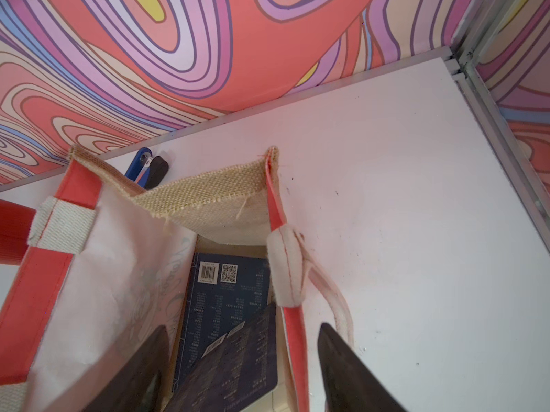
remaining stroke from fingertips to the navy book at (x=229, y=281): 21cm
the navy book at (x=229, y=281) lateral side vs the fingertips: left
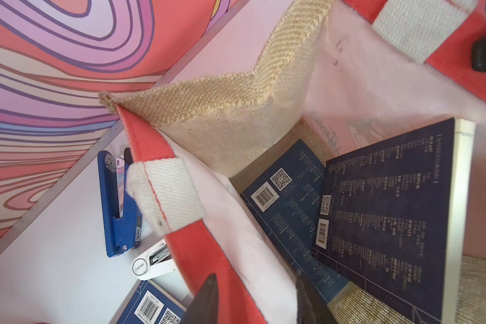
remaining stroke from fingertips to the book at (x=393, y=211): 8cm
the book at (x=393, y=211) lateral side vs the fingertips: right
